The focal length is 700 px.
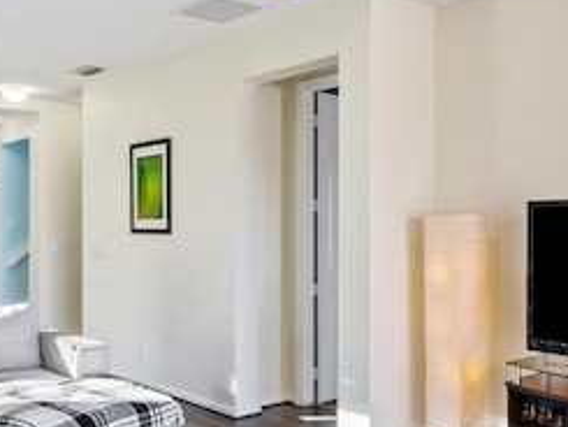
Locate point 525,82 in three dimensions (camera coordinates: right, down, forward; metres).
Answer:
(1.26, -0.70, 4.08)

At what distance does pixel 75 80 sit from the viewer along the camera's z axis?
6170 mm

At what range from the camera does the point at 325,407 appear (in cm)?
520

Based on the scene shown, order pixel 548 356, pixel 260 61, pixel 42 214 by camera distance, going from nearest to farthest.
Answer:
pixel 548 356 → pixel 260 61 → pixel 42 214

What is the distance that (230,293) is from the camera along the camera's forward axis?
4.78 metres

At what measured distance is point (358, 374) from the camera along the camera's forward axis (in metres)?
4.07

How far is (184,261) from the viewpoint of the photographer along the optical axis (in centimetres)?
514

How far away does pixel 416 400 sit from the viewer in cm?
430

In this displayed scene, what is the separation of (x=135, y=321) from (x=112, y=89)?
199cm

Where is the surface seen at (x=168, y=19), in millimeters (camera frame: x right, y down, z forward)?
(-758, -1233, 4469)

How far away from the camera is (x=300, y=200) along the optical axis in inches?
206

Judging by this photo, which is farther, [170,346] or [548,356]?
[170,346]

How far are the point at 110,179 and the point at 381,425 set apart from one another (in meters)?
3.10

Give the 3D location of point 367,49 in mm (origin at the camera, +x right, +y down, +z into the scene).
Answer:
(434, -900, 4061)

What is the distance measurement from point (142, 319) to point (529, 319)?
296cm

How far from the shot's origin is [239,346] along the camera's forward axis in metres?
4.80

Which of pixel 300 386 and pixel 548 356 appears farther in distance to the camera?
pixel 300 386

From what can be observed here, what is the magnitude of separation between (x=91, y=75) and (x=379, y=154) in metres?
3.06

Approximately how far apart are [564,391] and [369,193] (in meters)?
1.37

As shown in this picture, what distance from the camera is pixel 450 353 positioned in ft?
13.0

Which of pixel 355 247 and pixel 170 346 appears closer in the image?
pixel 355 247

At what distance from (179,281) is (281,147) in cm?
125

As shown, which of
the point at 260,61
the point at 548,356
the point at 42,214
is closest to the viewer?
the point at 548,356
